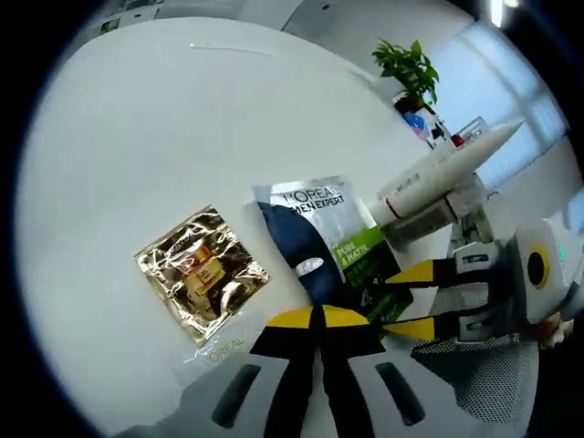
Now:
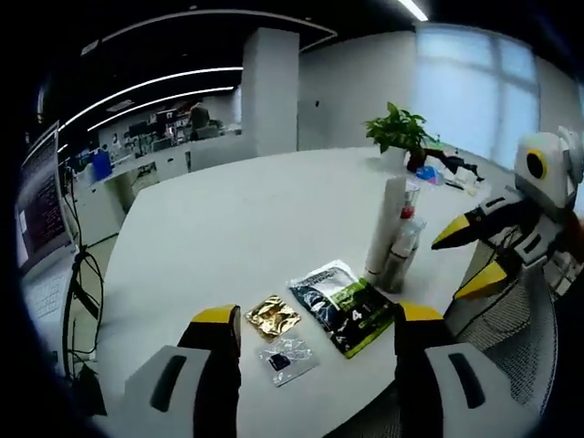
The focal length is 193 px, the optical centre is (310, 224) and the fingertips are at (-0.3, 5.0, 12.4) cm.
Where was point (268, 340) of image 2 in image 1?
[192, 337]
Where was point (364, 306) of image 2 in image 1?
[375, 281]
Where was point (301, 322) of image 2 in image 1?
[266, 288]
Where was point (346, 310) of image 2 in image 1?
[354, 286]
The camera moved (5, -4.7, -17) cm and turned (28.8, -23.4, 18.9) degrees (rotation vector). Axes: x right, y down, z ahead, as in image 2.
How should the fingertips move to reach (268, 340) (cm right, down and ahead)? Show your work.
In image 1: (192, 337)
Lens distortion: large, but it mostly cancels out here
Without the rotation = (192, 337) rotated by (-28.8, 23.4, -18.9) degrees = (322, 547)
Parallax in y = 547 - 340 = 207 px
Pixels from centre = 547 - 224 = 323 px
Depth = (focal length × move down - pixels from centre × move ahead) / parallax = (193 × (-4.7) - 323 × (-17)) / 207 = (-907.1 - (-5491)) / 207 = 4583.9 / 207 = 22.1 cm
Right of the camera ≈ -5.7 cm
Down from the camera ≈ 15.6 cm
From the fingertips = (right, down, depth) - fingertips = (-5.7, 15.6, 22.1) - (-0.3, 5.0, 12.4) = (-5.4, 10.6, 9.7) cm
Would the fingertips close on that exact spot? no
